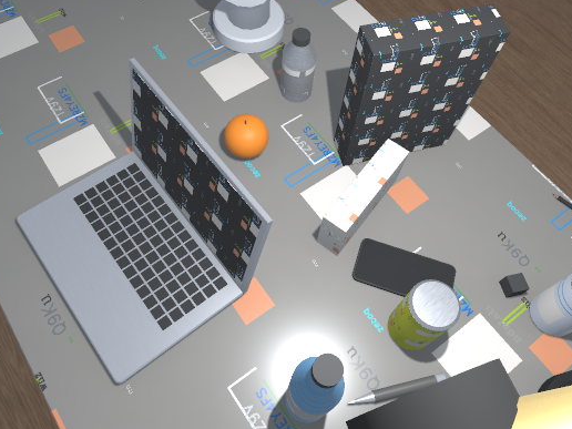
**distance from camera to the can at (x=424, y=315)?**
617 millimetres

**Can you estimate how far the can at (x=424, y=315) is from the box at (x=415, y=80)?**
319 millimetres

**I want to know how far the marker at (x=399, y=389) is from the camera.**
679 millimetres

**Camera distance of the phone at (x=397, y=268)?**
765 millimetres

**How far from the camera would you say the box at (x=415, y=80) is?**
688 millimetres

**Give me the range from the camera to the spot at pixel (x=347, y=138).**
794 millimetres

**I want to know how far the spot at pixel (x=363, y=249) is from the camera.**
776 millimetres

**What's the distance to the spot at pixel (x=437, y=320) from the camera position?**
615 millimetres

